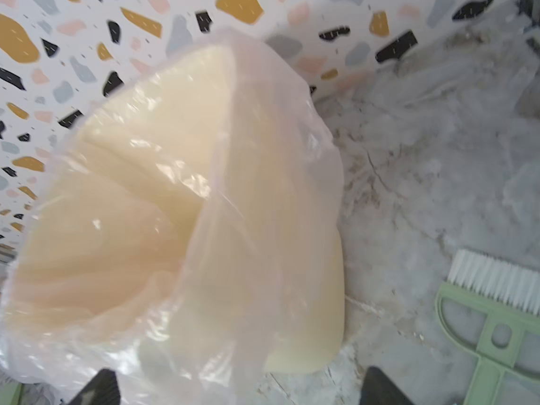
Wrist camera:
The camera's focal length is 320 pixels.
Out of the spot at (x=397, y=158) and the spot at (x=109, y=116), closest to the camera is the spot at (x=109, y=116).
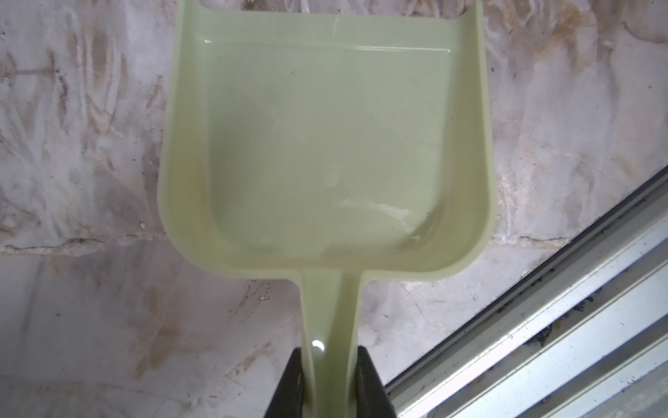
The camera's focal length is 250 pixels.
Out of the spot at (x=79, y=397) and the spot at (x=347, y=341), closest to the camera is the spot at (x=347, y=341).
